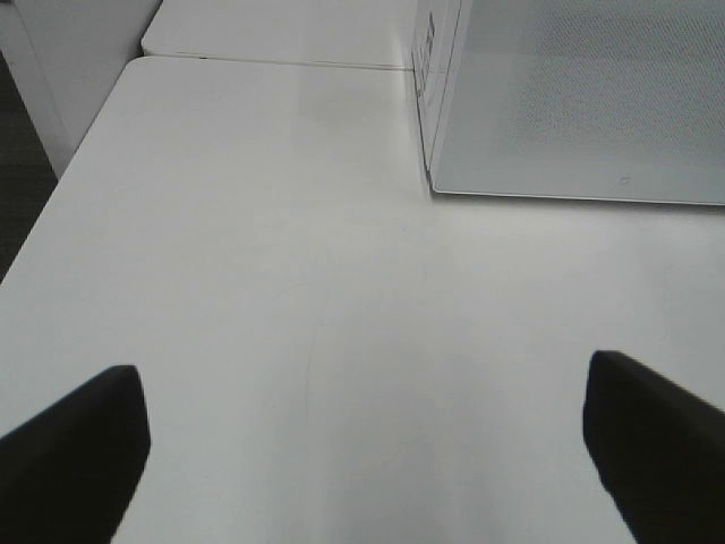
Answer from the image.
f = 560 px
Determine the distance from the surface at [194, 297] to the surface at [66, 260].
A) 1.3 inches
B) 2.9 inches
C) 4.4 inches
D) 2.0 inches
C)

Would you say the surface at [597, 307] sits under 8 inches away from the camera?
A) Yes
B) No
B)

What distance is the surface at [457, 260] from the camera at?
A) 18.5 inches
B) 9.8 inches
A)

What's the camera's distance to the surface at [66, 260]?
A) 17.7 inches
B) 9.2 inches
A)

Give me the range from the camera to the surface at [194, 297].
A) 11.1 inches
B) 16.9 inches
B)

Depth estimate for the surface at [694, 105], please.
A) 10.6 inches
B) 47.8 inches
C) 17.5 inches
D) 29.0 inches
C)

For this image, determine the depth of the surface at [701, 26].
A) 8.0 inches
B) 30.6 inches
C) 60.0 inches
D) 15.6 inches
D)

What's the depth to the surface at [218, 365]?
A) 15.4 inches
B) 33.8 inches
A)

